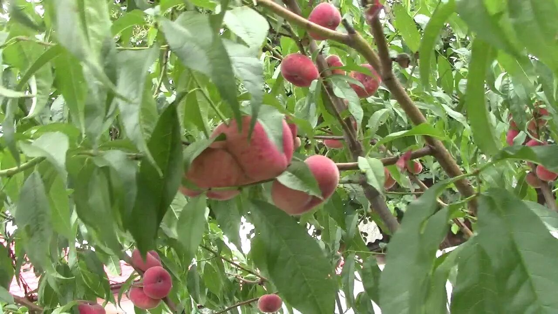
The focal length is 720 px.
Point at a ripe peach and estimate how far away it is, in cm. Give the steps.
Location: (255, 150)
Opposite edges: (213, 131), (288, 165)
Span in the image = √((288 - 213)² + (165 - 131)²) = 82 px
Real span ≈ 7.4 cm
Distance = focal length × real span / span in the image = 720 × 7.4 / 82 = 65.0 cm
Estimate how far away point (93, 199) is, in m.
0.640
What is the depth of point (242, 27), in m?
0.582
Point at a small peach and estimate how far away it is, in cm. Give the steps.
Location: (299, 69)
Opposite edges: (282, 61), (317, 79)
Span in the image = √((317 - 282)² + (79 - 61)²) = 39 px
Real span ≈ 5.2 cm
Distance = focal length × real span / span in the image = 720 × 5.2 / 39 = 96.0 cm
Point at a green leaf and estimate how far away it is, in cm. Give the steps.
Location: (157, 182)
Opposite edges: (141, 250), (175, 107)
Span in the image = √((175 - 141)² + (250 - 107)²) = 147 px
Real span ≈ 12.2 cm
Distance = focal length × real span / span in the image = 720 × 12.2 / 147 = 59.8 cm
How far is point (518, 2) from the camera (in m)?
0.501
